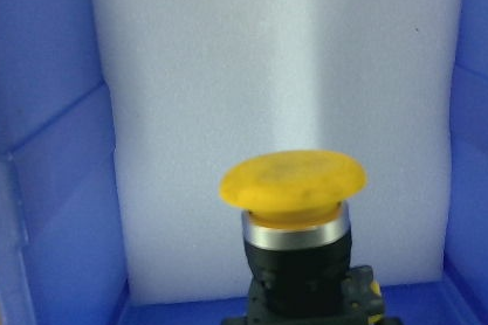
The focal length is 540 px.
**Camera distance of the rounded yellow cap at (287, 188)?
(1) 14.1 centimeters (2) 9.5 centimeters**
1

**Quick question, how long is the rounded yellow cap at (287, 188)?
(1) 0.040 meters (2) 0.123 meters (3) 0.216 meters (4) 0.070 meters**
1

